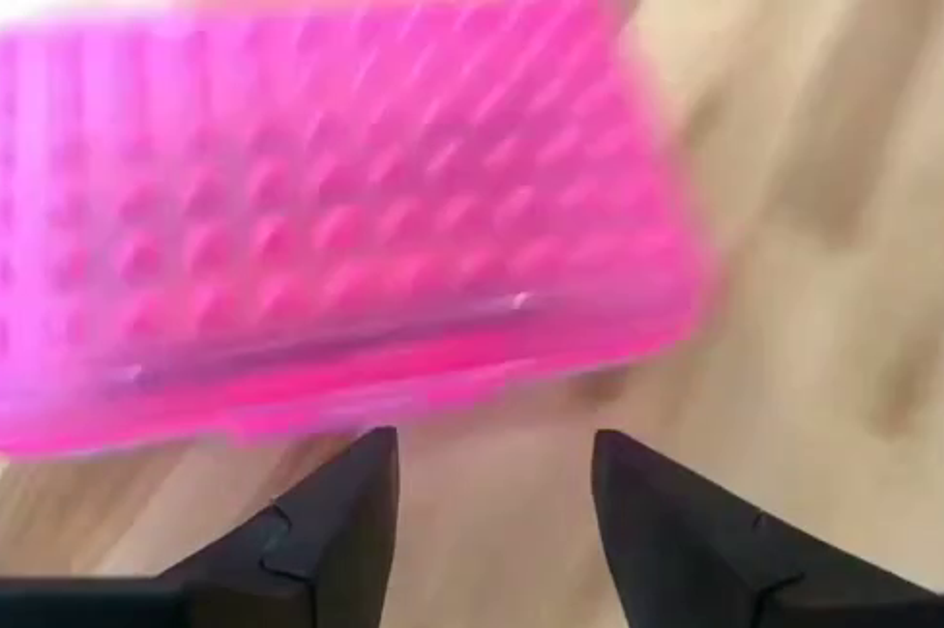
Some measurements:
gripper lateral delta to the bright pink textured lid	Left 4.8 cm
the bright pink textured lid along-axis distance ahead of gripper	6.8 cm
